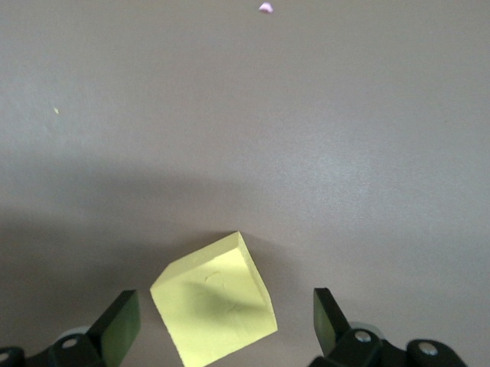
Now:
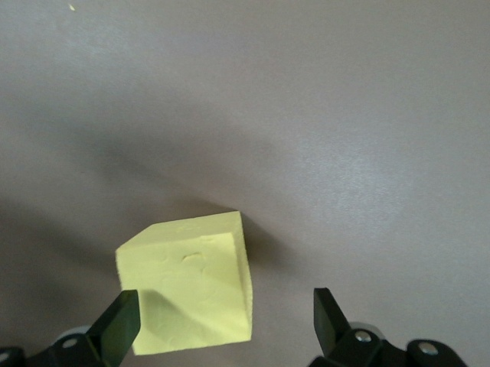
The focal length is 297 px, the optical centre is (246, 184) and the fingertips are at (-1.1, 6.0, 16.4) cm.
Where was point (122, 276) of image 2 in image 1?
[161, 309]
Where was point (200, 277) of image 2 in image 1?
[223, 291]
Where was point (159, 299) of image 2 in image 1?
[195, 319]
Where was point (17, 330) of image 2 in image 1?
out of view
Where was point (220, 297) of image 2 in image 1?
[243, 303]
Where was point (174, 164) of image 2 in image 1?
[175, 209]
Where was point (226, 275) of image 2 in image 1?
[243, 283]
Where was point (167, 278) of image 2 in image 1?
[197, 300]
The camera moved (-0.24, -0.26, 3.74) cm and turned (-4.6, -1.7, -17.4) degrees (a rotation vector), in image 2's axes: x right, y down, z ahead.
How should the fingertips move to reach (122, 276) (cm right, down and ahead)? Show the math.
Match in image 1: (161, 309)
Lens distortion: small
With the camera's turn undone = (161, 309) rotated by (4.6, 1.7, 17.4) degrees = (144, 253)
Disparity in y = 253 - 276 = -23 px
Pixels from centre = 253 - 184 = 69 px
Depth = (focal length · move down - pixels from centre · move ahead) / disparity = (297 · (-0.26) - 69 · 3.74) / (-23) = (-77.22 - 258.06) / (-23) = -335.28 / (-23) = 14.6 cm
Right of the camera = (x - centre x) · depth / focal length = (122 - 246) · 14.6 / 297 = -6.1 cm
Down from the camera = (y - centre y) · depth / focal length = (276 - 184) · 14.6 / 297 = 4.5 cm
Offset = (right, down, depth) - fingertips = (-6.1, 4.5, 14.6) - (-1.1, 6.0, 16.4) = (-5.0, -1.5, -1.8) cm
Is that point where the fingertips would close? no
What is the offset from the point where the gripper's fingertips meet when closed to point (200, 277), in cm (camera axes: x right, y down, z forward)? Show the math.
Match in image 1: (223, 291)
Lens distortion: small
With the camera's turn undone = (223, 291) rotated by (4.6, 1.7, 17.4) degrees = (206, 255)
Disparity in y = 255 - 277 = -22 px
Pixels from centre = 255 - 184 = 71 px
Depth = (focal length · move down - pixels from centre · move ahead) / disparity = (297 · (-0.26) - 71 · 3.74) / (-22) = (-77.22 - 265.54) / (-22) = -342.76 / (-22) = 15.6 cm
Right of the camera = (x - centre x) · depth / focal length = (200 - 246) · 15.6 / 297 = -2.4 cm
Down from the camera = (y - centre y) · depth / focal length = (277 - 184) · 15.6 / 297 = 4.9 cm
Offset = (right, down, depth) - fingertips = (-2.4, 4.9, 15.6) - (-1.1, 6.0, 16.4) = (-1.3, -1.1, -0.8) cm
Is that point where the fingertips would close? maybe
